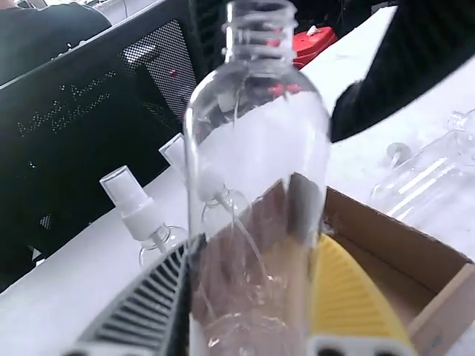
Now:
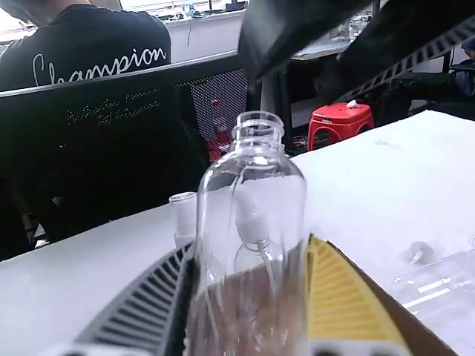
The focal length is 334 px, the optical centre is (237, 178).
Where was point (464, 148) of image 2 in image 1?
hidden
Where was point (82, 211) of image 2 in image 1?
[67, 222]
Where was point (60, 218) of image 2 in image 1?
[49, 235]
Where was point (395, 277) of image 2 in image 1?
[374, 186]
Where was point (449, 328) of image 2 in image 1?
[439, 219]
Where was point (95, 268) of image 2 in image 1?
[87, 272]
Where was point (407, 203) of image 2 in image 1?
hidden
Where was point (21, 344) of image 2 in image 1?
out of view
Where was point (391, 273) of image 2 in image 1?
[372, 183]
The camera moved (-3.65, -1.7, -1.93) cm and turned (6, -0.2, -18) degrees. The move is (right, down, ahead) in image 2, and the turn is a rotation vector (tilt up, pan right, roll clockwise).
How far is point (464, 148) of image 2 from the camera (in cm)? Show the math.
Match in image 1: hidden, so can't triangulate
Depth ≈ 55.6 cm
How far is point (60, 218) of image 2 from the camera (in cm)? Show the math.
Match in image 1: (49, 235)
Lens distortion: small
Without the rotation = (49, 235) rotated by (-6, 0.2, 18) degrees = (34, 209)
Disparity in x = 34 - 60 = -26 px
Pixels from centre = 34 - 237 = -203 px
Depth = (focal length × move right - pixels from centre × move ahead) / disparity = (334 × (-3.65) - (-203) × (-1.93)) / (-26) = (-1219.1 - 391.79) / (-26) = -1610.89 / (-26) = 62.0 cm
